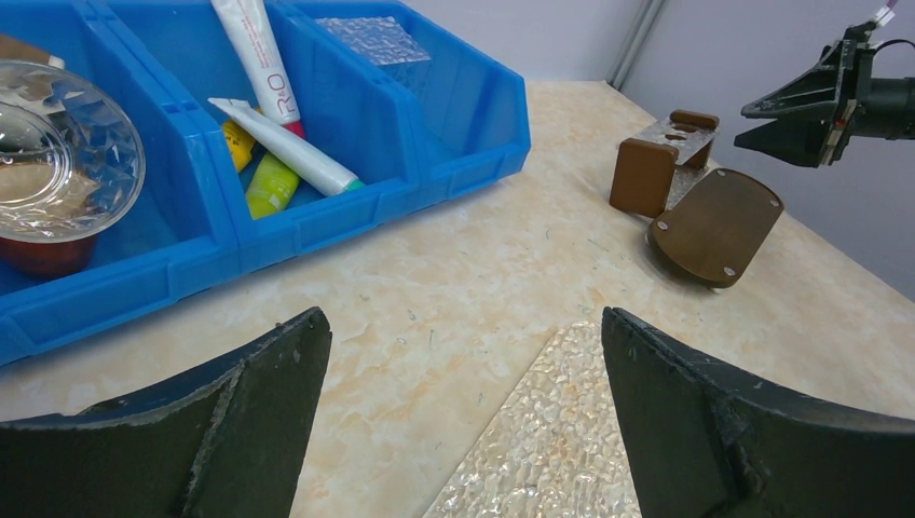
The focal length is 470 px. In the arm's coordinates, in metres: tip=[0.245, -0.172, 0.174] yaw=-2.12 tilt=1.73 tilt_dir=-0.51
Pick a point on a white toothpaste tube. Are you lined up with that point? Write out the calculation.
White toothpaste tube: pixel (264, 59)
Where the gripper would land if it went straight down: (397, 516)
Gap right in the image: about -0.172 m
Gap up in the image: about 0.334 m
Image right, in the arm's axes = (cos(yaw), sin(yaw)) = (cos(-2.12), sin(-2.12)) = (-0.522, -0.853)
Image up, in the arm's axes = (-sin(yaw), cos(yaw)) = (0.853, -0.522)
Move = gap right * image right + gap up * image up = -0.172 * (-0.522, -0.853) + 0.334 * (0.853, -0.522) = (0.375, -0.028) m
Goal = tip + move = (0.245, -0.172) + (0.375, -0.028) = (0.620, -0.200) m
Length of the move = sqrt(0.375^2 + (-0.028)^2) = 0.376 m
Lined up (within 0.02 m)? 0.376 >= 0.02, so no
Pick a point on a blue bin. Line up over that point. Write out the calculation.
Blue bin: pixel (421, 121)
Where the gripper would land if it went straight down: (397, 516)
Gap right in the image: about -0.023 m (measured in the arm's xy plane; from this camera angle, the point appears right of the landing spot)
Gap up in the image: about 0.257 m
Image right, in the arm's axes = (cos(yaw), sin(yaw)) = (cos(-2.12), sin(-2.12)) = (-0.522, -0.853)
Image up, in the arm's axes = (-sin(yaw), cos(yaw)) = (0.853, -0.522)
Move = gap right * image right + gap up * image up = -0.023 * (-0.522, -0.853) + 0.257 * (0.853, -0.522) = (0.231, -0.115) m
Goal = tip + move = (0.245, -0.172) + (0.231, -0.115) = (0.476, -0.287) m
Length of the move = sqrt(0.231^2 + (-0.115)^2) = 0.258 m
Already lined up (within 0.02 m)? 0.258 >= 0.02, so no
